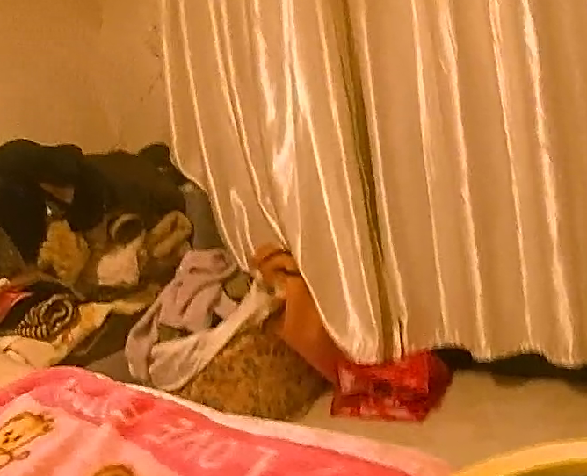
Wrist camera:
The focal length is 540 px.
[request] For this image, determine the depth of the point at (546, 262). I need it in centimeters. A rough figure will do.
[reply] It's about 131 centimeters away.
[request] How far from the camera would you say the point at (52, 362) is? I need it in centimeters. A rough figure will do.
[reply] 166 centimeters, roughly.
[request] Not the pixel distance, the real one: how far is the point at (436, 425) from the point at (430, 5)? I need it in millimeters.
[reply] Estimated: 1199 millimeters.
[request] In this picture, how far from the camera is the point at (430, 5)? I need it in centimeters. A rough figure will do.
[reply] 140 centimeters from the camera.
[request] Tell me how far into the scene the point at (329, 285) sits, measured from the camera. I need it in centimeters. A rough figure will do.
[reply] 163 centimeters.
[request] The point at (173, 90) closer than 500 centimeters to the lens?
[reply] Yes
